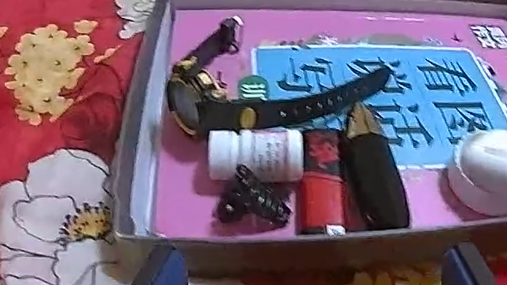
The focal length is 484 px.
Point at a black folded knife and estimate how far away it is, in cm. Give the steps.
Location: (373, 177)
Endpoints: (345, 179), (395, 162)
Span in the image = sqrt((395 - 345)**2 + (179 - 162)**2) = 53 px
Actual span ~ 2.7 cm
Distance from the camera = focal length * actual span / span in the image = 484 * 2.7 / 53 = 24.7 cm
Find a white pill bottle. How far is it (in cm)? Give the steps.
Location: (256, 154)
Endpoints: (207, 156), (303, 156)
Span in the image = 303 - 207 = 96 px
Actual span ~ 4.7 cm
Distance from the camera = focal length * actual span / span in the image = 484 * 4.7 / 96 = 23.7 cm
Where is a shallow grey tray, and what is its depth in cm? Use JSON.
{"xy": [143, 128], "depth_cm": 25.4}
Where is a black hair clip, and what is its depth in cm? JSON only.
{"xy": [248, 198], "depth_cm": 22.7}
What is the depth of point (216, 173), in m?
0.233
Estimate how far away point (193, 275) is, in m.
0.209
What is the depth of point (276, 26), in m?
0.352
